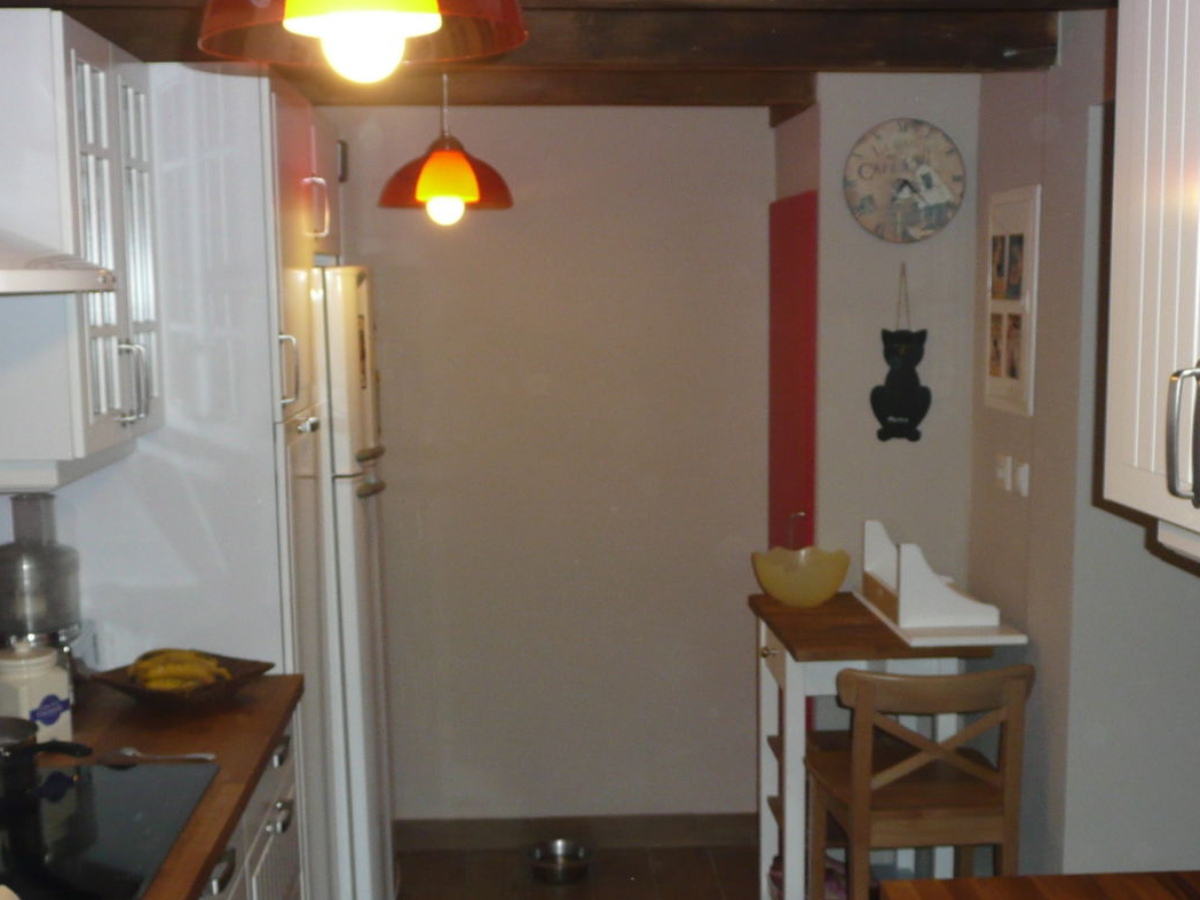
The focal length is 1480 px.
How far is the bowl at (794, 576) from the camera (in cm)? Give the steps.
Edges: (753, 573), (847, 573)
Actual size: about 24.8 cm
Apparent size = 847 - 753 = 94 px
Depth = focal length * actual size / apparent size = 1480 * 24.8 / 94 = 390.5 cm
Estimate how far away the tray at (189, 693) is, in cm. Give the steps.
Edges: (90, 678), (263, 677)
Actual size: about 34.2 cm
Apparent size = sqrt((263 - 90)^2 + (678 - 677)^2) = 173 px
Depth = focal length * actual size / apparent size = 1480 * 34.2 / 173 = 292.6 cm
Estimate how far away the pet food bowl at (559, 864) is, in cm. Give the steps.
Edges: (530, 863), (588, 863)
Actual size: about 17.3 cm
Apparent size = 588 - 530 = 58 px
Depth = focal length * actual size / apparent size = 1480 * 17.3 / 58 = 441.4 cm
